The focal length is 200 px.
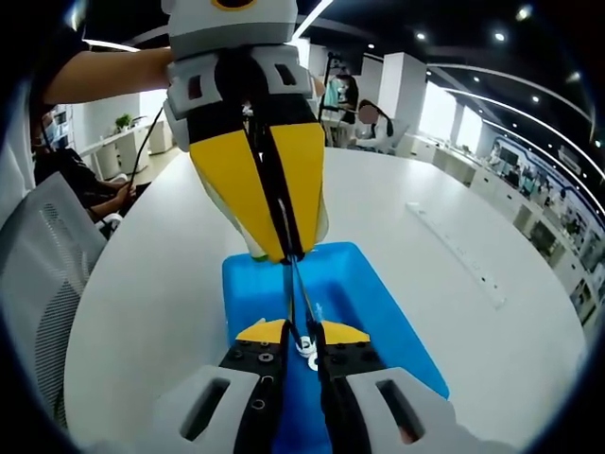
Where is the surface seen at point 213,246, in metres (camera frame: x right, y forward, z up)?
(-0.118, 0.237, -0.019)

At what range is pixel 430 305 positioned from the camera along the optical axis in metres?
0.193

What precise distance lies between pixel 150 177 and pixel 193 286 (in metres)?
2.852

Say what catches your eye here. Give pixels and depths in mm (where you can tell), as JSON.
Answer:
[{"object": "small washer", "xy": [305, 345]}, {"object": "office chair", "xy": [47, 274]}, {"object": "container", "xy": [378, 313], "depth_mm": 149}]

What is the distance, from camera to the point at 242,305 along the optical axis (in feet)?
0.565

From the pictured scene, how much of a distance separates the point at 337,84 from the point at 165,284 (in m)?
1.994

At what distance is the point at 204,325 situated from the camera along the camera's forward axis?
0.500 ft

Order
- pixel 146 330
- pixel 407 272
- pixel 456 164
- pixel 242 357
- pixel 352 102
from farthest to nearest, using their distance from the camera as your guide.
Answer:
pixel 456 164
pixel 352 102
pixel 407 272
pixel 146 330
pixel 242 357

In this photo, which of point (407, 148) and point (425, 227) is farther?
point (407, 148)

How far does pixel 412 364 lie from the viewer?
0.346ft

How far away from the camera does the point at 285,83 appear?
0.076 meters

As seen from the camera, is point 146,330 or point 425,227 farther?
point 425,227

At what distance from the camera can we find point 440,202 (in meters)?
0.451

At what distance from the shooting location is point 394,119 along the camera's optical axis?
72.41 inches

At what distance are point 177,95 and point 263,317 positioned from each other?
0.177m

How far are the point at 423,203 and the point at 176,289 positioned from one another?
513 millimetres

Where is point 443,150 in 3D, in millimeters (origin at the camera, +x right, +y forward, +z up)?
(1952, 2143, 1132)

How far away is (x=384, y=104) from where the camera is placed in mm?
3271
